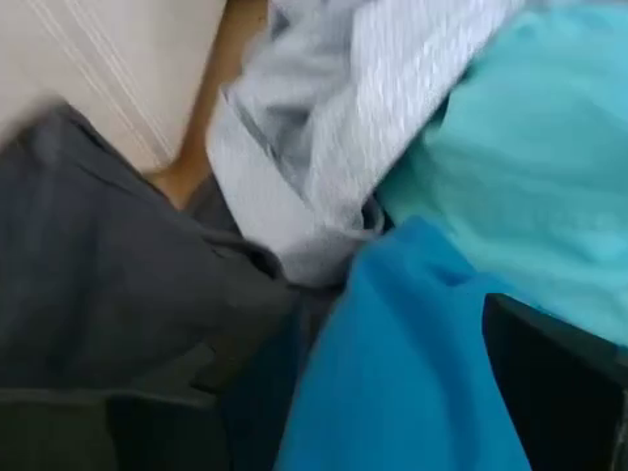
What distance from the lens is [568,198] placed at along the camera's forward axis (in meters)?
0.16

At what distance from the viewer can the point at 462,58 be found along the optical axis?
0.666 ft

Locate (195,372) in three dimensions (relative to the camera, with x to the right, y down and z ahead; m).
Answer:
(-0.018, 0.021, 0.066)

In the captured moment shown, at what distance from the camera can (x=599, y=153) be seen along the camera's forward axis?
0.488 feet

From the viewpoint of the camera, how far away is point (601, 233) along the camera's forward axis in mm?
159

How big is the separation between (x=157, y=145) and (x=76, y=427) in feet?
1.08

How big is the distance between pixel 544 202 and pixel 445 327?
0.07 metres

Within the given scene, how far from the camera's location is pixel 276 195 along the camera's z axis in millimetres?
282

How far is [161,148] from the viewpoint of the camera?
1.126 ft

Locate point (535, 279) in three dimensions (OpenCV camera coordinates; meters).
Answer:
(0.092, 0.018, 0.169)

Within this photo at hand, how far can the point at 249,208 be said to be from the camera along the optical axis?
0.29 metres

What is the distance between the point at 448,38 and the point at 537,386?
0.19 meters

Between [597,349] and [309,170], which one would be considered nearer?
[597,349]

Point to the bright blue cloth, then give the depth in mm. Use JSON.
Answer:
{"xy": [394, 366], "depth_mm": 141}

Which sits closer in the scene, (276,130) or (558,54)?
(558,54)

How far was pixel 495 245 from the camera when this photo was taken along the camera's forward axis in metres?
0.18

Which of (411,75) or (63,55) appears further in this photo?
(63,55)

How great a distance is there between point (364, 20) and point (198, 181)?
20.4cm

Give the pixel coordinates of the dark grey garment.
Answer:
(68, 288)
